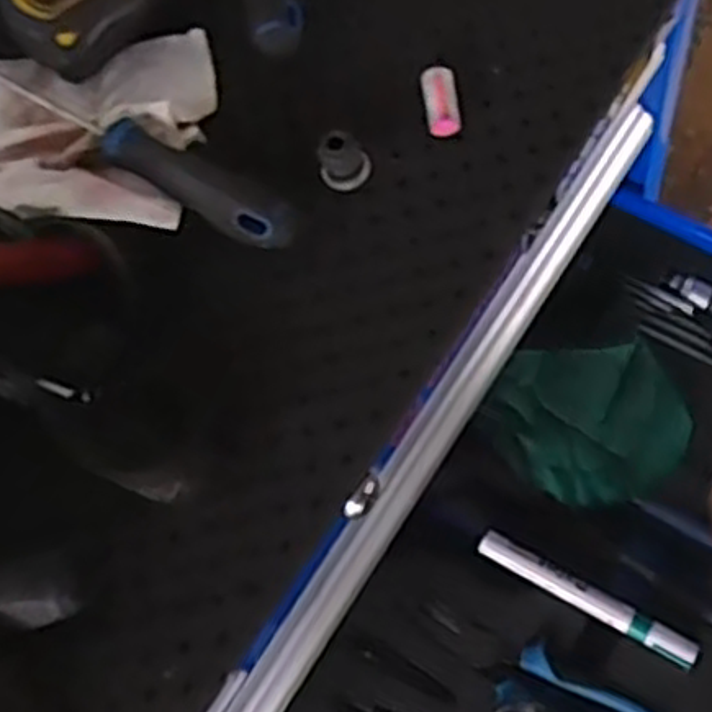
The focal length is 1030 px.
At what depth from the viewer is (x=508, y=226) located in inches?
18.25

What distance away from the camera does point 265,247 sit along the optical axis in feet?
1.561

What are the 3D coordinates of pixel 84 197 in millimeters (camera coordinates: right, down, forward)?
(-122, -72, 470)

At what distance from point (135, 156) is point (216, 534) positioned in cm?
17.6

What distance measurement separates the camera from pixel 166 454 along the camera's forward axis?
1.487 ft

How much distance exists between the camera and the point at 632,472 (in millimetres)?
641

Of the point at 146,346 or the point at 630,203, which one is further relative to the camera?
the point at 630,203

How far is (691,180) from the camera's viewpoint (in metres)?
1.441

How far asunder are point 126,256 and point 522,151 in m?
0.189

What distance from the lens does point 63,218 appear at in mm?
461

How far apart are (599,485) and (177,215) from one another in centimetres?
32.5

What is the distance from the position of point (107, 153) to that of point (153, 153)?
24 millimetres

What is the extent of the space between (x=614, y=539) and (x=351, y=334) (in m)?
0.266

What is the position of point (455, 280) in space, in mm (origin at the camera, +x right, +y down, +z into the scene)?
(45, -34, 463)

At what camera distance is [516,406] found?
2.130 feet

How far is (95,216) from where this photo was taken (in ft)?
1.513

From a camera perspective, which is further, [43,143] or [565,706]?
[565,706]

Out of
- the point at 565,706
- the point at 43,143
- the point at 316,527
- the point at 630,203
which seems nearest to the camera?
the point at 316,527

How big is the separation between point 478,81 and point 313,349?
6.07 inches

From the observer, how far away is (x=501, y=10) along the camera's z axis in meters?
0.506

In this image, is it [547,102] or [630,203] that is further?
[630,203]

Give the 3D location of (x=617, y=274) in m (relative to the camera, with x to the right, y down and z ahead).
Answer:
(0.183, -0.057, 0.704)

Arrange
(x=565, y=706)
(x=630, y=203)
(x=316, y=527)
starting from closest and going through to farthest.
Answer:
(x=316, y=527)
(x=565, y=706)
(x=630, y=203)
